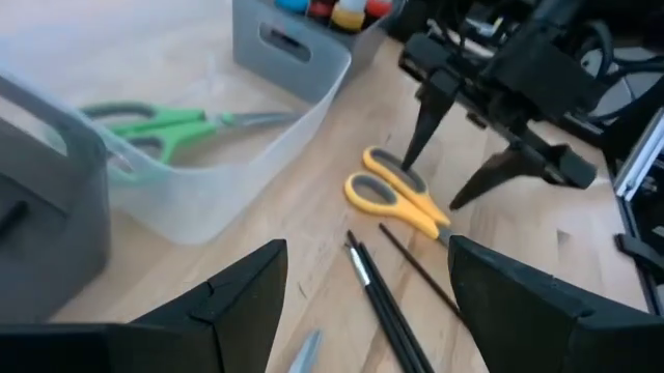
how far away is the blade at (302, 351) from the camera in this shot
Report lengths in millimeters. About 200 millimeters.
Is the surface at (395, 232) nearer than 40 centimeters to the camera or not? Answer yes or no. Yes.
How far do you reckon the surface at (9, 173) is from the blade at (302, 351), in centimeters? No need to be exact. About 21 centimeters.
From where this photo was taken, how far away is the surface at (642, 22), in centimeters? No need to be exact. About 21 centimeters.
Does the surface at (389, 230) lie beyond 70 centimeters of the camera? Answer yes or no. No.
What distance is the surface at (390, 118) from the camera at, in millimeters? About 395 millimeters.
